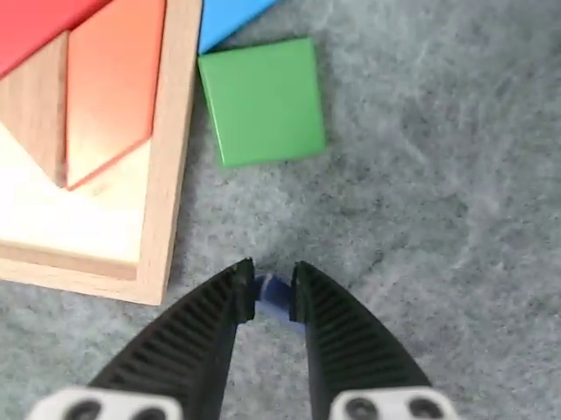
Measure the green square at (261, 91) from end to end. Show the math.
True size ~ 3.5 cm
Edges: (254, 47), (273, 160)
Apparent size = sqrt((273 - 254)**2 + (160 - 47)**2) = 115 px
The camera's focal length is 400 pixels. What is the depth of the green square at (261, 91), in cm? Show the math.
Depth = focal length * true size / apparent size = 400 * 3.5 / 115 = 12.2 cm
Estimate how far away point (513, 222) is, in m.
0.149
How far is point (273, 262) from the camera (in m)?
0.155
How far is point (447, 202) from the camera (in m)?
0.146
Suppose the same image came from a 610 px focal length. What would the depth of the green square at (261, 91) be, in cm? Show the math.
Depth = focal length * true size / apparent size = 610 * 3.5 / 115 = 18.6 cm
